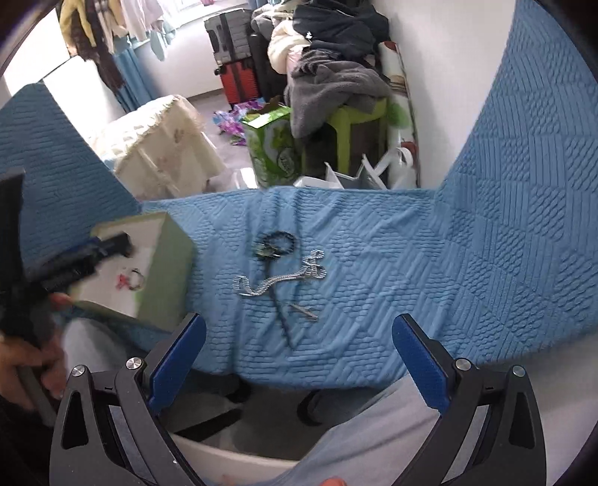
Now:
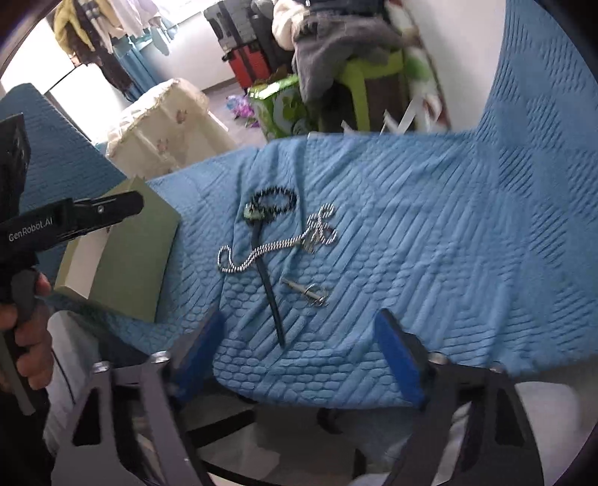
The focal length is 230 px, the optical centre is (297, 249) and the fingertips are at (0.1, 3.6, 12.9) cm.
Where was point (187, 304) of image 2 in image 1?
[211, 318]
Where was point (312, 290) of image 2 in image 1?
[309, 310]
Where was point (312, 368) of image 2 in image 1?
[310, 362]
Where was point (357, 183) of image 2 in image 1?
[341, 233]
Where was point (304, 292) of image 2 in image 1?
[303, 311]
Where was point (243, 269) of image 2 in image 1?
[259, 294]
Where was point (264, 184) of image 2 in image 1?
[271, 228]
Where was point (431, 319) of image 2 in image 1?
[387, 331]
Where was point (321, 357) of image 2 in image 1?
[316, 354]
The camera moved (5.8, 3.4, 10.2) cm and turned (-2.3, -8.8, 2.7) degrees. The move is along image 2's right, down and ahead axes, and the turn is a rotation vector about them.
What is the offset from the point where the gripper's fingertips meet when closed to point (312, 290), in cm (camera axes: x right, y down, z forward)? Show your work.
Match in image 1: (309, 310)
Lens distortion: small
With the camera's turn undone = (309, 310) rotated by (2.3, 8.8, -2.7) degrees = (347, 300)
Shift in x = 347 - 312 = 35 px
Pixels from centre = 347 - 297 = 50 px
Depth = (focal length * move right - pixels from centre * move ahead) / shift = (230 * 5.8 - 50 * 10.2) / 35 = (1334 - 510) / 35 = 824 / 35 = 23.5 cm
Right of the camera = (x - centre x) * depth / focal length = (312 - 297) * 23.5 / 230 = 1.5 cm
Down from the camera = (y - centre y) * depth / focal length = (290 - 249) * 23.5 / 230 = 4.2 cm
From the fingertips = (right, down, depth) - fingertips = (1.5, 4.2, 23.5) - (0.1, 3.6, 12.9) = (1.4, 0.6, 10.6) cm
If I closed now, would that point be between the fingertips? no
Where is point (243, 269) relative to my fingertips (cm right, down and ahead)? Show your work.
Match in image 1: (259, 294)
Lens distortion: small
With the camera's turn undone = (259, 294) rotated by (2.3, 8.8, -2.7) degrees = (297, 285)
Shift in x = 297 - 243 = 54 px
Pixels from centre = 297 - 297 = 0 px
Depth = (focal length * move right - pixels from centre * move ahead) / shift = (230 * 5.8 - 0 * 10.2) / 54 = (1334 - 0) / 54 = 1334 / 54 = 24.7 cm
Right of the camera = (x - centre x) * depth / focal length = (243 - 297) * 24.7 / 230 = -5.8 cm
Down from the camera = (y - centre y) * depth / focal length = (269 - 249) * 24.7 / 230 = 2.1 cm
From the fingertips = (right, down, depth) - fingertips = (-5.8, 2.1, 24.7) - (0.1, 3.6, 12.9) = (-5.9, -1.5, 11.8) cm
If I closed now, would that point be between the fingertips? no
